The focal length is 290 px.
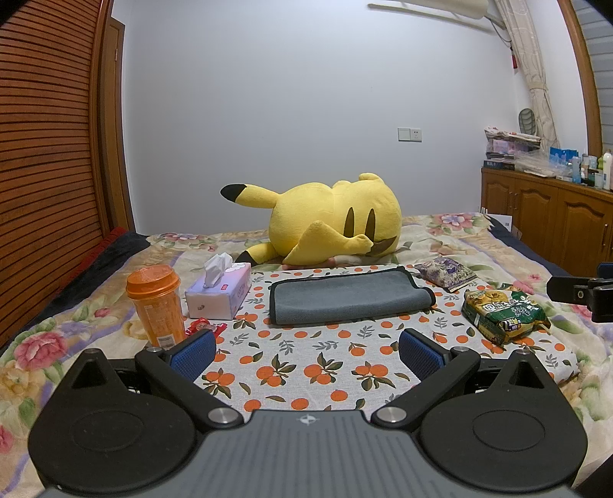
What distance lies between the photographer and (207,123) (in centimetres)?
159.7

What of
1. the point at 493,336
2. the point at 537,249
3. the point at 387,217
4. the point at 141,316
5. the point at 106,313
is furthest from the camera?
the point at 537,249

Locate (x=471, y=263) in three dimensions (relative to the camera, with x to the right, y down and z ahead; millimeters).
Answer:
(454, -5, 710)

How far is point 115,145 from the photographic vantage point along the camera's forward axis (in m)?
1.466

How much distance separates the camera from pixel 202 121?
158.7cm

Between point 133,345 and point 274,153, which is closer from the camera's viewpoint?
point 133,345

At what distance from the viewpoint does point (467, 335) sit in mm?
399

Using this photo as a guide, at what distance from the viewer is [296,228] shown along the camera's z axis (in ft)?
2.426

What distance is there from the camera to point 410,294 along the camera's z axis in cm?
49.7

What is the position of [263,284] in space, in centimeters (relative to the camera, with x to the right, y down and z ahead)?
(-10.5, 4.3, 64.3)

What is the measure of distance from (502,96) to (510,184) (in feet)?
2.649

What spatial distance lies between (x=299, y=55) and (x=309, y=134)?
0.560m

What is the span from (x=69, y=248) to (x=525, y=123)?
2.706m

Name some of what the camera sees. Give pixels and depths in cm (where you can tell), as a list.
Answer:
- grey towel (346, 298): 52.6 cm
- orange-print cloth (306, 364): 37.8 cm
- tissue box (218, 293): 47.9 cm
- green noodle packet (504, 316): 37.3 cm
- orange cup (155, 304): 33.9 cm
- yellow plush toy (333, 220)

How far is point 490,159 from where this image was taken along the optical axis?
1648 millimetres

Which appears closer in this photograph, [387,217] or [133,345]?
[133,345]

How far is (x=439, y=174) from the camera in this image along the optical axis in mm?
1761

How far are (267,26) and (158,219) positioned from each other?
5.034 ft
